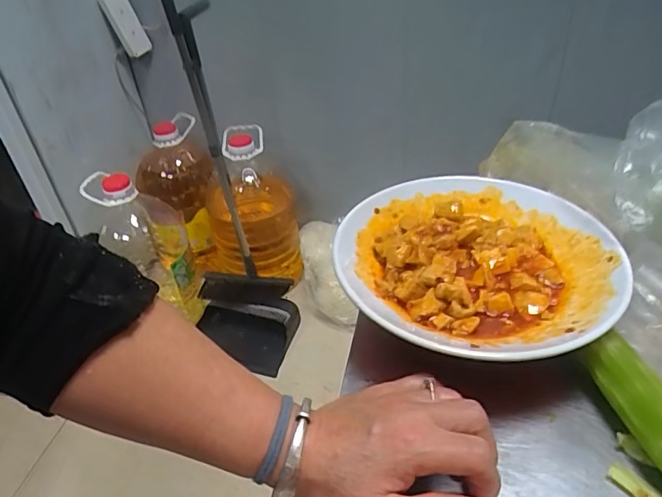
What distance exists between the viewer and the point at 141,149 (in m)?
1.42

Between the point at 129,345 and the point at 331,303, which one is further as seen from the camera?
the point at 331,303

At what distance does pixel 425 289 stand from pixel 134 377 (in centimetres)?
21.1

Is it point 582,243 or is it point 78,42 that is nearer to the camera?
point 582,243

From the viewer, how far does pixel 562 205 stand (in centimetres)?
42.7

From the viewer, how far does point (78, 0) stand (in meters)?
1.16

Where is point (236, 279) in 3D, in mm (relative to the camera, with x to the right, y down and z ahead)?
(-267, 87, 1371)

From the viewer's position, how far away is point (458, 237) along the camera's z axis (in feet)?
1.35

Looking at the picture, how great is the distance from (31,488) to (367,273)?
108.1 centimetres

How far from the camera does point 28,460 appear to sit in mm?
1109

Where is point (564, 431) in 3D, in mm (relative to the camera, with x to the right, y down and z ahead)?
(147, 116, 315)

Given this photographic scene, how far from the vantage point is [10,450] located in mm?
1108

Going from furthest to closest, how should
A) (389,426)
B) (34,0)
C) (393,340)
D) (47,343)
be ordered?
(34,0) > (393,340) > (389,426) > (47,343)

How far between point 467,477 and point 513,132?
39.0 cm

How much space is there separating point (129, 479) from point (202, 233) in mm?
686

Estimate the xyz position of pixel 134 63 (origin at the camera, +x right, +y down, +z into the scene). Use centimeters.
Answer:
(-55.7, -52.3, 137.4)

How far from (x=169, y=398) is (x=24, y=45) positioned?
1.13m

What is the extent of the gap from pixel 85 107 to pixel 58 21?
0.652 feet

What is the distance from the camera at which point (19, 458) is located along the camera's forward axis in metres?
1.11

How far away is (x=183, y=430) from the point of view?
0.854ft

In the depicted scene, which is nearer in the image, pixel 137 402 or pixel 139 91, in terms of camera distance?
pixel 137 402

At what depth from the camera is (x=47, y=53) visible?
1.12 metres

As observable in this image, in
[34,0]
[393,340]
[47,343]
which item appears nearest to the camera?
[47,343]
